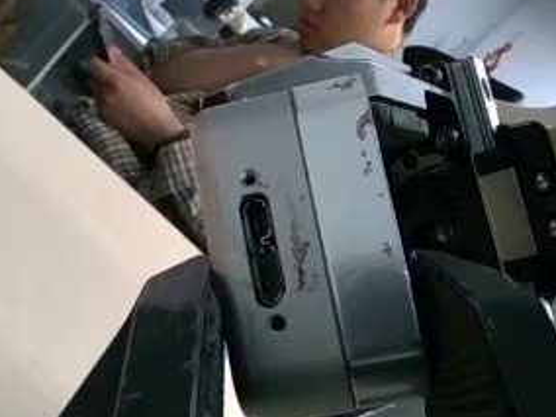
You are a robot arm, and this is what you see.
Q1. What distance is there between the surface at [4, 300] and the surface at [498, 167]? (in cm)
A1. 30 centimeters

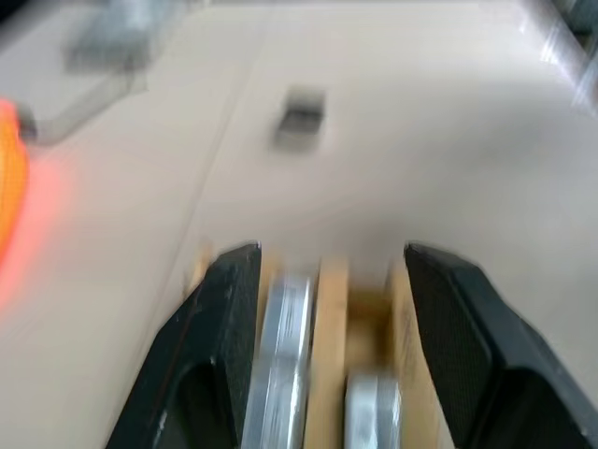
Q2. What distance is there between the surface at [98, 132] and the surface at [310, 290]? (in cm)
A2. 31 centimeters

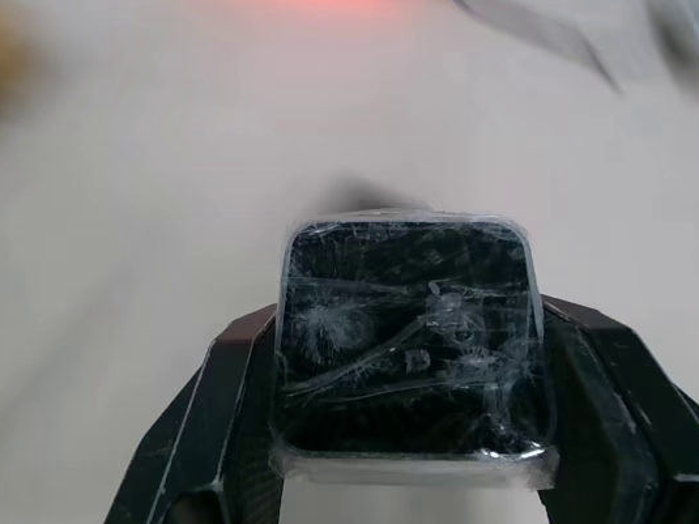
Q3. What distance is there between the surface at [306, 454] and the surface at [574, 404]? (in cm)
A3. 4 centimeters

